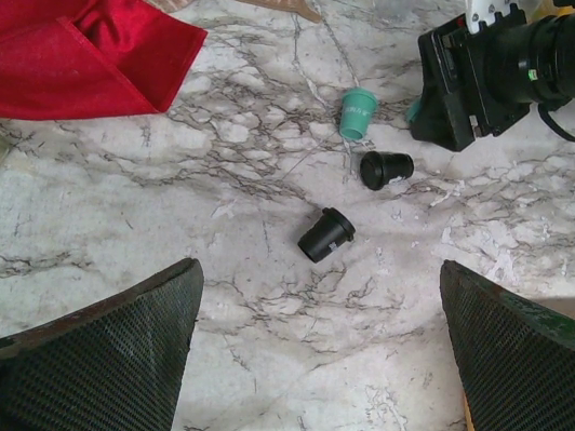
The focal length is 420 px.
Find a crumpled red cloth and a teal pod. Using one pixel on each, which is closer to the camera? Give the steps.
Crumpled red cloth: pixel (65, 43), depth: about 35.9 cm
Teal pod: pixel (357, 115), depth: about 39.9 cm
Depths: 35.9 < 39.9
Closer to the camera: crumpled red cloth
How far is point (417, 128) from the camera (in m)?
0.405
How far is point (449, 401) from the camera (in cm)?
32.9
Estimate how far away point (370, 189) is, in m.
0.397
